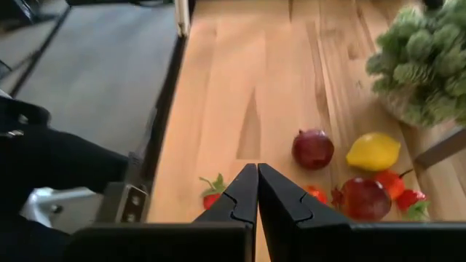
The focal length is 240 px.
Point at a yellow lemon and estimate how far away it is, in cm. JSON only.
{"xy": [374, 151], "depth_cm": 25.0}
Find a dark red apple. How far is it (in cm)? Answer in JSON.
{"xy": [313, 149], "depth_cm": 25.7}
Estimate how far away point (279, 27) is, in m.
0.41
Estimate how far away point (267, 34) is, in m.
0.41
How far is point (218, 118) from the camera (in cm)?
33.4
